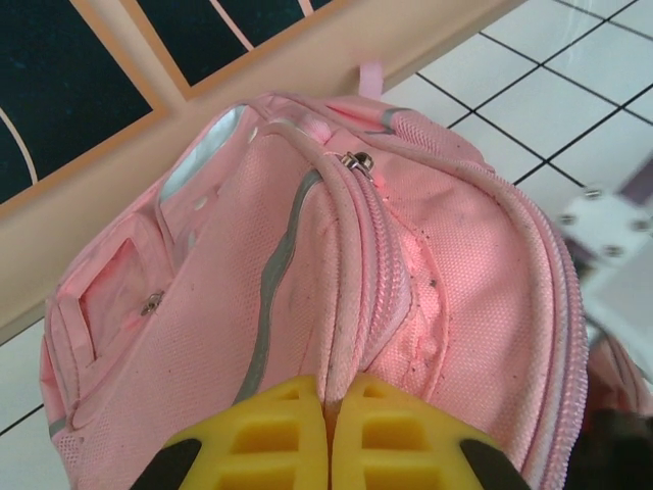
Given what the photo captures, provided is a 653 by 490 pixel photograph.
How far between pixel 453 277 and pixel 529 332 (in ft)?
0.074

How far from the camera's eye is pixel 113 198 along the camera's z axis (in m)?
0.430

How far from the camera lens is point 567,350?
0.094 m

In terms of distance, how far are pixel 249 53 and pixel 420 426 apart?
0.419m

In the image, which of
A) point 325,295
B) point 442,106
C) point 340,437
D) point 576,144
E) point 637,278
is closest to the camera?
point 340,437

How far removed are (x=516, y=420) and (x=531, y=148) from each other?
1.254 ft

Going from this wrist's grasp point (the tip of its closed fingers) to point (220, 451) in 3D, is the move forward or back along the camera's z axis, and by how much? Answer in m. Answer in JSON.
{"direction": "back", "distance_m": 0.033}

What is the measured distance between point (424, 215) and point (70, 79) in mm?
358

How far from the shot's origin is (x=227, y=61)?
1.320ft

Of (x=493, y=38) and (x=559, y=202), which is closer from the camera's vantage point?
(x=559, y=202)

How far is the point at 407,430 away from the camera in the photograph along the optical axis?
7.0 cm

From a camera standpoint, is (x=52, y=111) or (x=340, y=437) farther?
(x=52, y=111)

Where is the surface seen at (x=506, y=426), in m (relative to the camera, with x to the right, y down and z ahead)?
(0.040, 0.040, 0.088)

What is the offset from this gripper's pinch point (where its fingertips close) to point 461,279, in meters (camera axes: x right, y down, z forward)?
(0.035, -0.026, 0.014)

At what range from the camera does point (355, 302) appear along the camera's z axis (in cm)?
8.7

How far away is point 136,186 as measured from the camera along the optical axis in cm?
43.6

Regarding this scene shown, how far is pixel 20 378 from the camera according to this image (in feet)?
1.353

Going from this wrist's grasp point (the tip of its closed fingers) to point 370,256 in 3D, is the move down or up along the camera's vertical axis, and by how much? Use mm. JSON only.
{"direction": "up", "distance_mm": 32}

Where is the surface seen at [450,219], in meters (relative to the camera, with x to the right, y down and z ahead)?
(0.037, -0.008, 0.118)

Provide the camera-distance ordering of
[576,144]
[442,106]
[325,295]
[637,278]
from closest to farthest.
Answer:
[325,295]
[637,278]
[576,144]
[442,106]

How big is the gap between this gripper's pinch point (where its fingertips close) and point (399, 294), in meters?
0.028

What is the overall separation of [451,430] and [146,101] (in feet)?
1.350

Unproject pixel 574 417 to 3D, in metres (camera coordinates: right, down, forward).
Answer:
(0.056, 0.038, 0.089)

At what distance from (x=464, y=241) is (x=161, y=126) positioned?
1.249 feet

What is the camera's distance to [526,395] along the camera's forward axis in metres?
0.089

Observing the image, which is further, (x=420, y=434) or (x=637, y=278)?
(x=637, y=278)

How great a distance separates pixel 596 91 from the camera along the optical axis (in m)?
0.419
